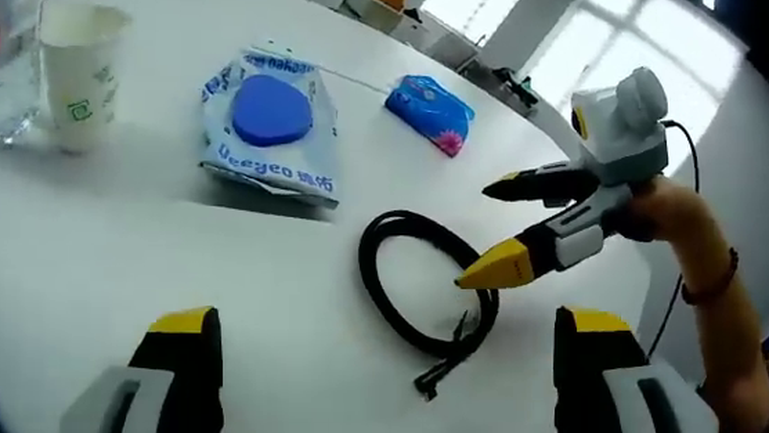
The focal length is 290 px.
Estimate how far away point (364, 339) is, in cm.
15.3
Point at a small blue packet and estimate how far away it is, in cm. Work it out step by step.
Location: (419, 101)
Edge pixels: (398, 84), (466, 137)
Apparent size = √((466 - 398)² + (137 - 84)²) = 86 px
Actual size ≈ 12.7 cm
Depth = focal length · actual size / apparent size = 290 · 12.7 / 86 = 42.8 cm
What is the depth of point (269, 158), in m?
0.186
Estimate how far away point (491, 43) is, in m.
2.928
